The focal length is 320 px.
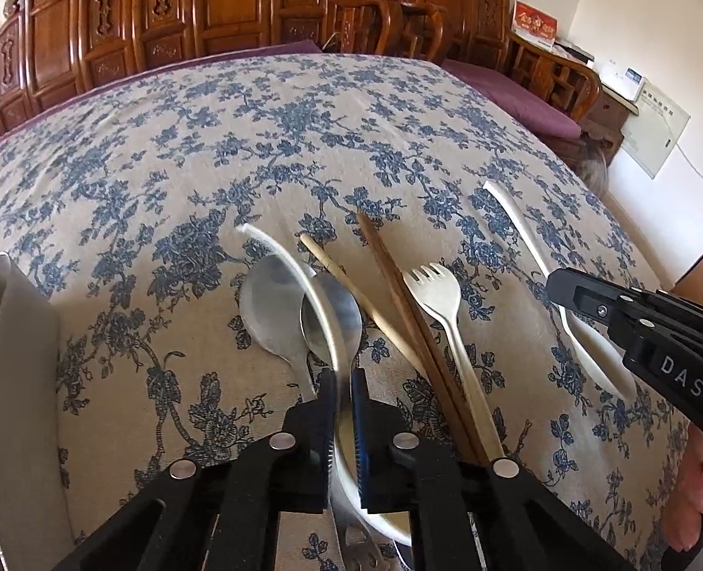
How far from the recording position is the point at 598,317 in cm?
11.8

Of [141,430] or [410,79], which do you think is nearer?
[141,430]

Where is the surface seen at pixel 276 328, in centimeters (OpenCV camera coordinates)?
(-3.5, 2.0, 14.5)

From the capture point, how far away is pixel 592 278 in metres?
0.128

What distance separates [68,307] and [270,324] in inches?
5.35

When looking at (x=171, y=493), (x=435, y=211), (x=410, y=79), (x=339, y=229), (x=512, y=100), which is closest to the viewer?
(x=171, y=493)

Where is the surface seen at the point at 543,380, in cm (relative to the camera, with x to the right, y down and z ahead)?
(11.0, 5.2, 15.4)

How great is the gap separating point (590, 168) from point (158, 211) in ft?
5.621

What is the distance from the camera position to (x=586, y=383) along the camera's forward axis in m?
0.153

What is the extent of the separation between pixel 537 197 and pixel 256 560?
32.5 cm

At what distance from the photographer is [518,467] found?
0.206 ft

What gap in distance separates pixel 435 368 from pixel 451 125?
0.298 meters

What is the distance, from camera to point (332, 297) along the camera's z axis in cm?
15.4

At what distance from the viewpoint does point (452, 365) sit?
14.6 centimetres

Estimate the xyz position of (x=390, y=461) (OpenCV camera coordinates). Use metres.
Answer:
(0.010, 0.045, 0.073)

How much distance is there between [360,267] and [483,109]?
37.2cm

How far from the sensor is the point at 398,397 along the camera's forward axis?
141 mm

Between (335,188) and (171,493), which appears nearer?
(171,493)

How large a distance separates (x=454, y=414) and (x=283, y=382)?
0.258 feet

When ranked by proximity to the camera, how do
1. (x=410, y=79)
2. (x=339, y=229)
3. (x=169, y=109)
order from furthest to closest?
(x=410, y=79) > (x=169, y=109) > (x=339, y=229)

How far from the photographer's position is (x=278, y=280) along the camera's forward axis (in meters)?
0.151

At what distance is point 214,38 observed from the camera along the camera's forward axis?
2.561ft

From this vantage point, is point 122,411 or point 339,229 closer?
point 122,411
